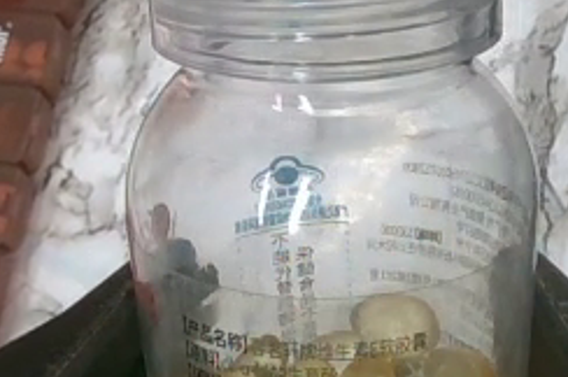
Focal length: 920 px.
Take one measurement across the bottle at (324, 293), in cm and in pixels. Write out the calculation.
True size ≈ 4.6 cm
Opposite edges: (136, 293), (529, 293)
Size in pixels = 529 − 136 = 393 px
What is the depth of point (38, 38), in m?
0.321
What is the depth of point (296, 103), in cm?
9.0
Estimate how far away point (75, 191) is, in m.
0.322
